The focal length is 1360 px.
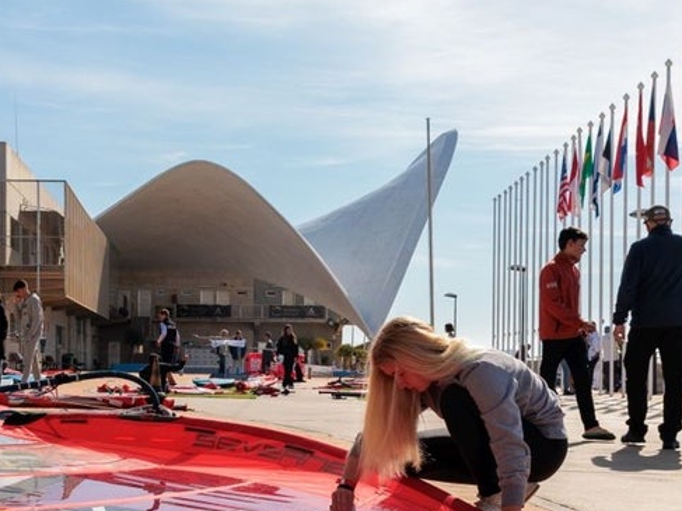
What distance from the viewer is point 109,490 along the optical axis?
17.1 feet

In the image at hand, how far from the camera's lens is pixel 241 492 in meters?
5.31

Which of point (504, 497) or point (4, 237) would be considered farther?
point (4, 237)

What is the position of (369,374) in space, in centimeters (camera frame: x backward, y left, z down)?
(-450, -9, 39)

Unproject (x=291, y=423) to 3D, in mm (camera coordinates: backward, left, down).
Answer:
(-11465, 410, 1410)

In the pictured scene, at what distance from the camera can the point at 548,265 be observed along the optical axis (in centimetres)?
954

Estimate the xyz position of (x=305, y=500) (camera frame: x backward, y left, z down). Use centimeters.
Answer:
(-515, 13, 92)

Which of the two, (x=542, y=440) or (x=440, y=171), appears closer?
(x=542, y=440)

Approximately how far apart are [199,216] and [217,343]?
1131 inches

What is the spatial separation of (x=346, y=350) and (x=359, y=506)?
2636 inches

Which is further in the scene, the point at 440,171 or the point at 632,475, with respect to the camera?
the point at 440,171

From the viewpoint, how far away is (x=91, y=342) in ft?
187

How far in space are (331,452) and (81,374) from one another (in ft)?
4.32

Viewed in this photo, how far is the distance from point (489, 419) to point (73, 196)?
36708mm

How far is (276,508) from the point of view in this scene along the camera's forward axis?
4889 millimetres

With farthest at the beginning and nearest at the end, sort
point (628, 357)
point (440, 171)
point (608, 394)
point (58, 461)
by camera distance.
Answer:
point (440, 171) > point (608, 394) > point (628, 357) > point (58, 461)

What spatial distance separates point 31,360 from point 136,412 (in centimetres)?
1017

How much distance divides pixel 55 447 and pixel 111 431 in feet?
1.09

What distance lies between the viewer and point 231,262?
73142 mm

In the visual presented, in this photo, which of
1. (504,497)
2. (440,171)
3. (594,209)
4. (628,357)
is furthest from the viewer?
(440,171)

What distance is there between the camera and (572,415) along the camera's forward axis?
13821 millimetres

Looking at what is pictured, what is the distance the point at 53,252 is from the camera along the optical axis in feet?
122

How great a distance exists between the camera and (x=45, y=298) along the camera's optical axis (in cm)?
3645
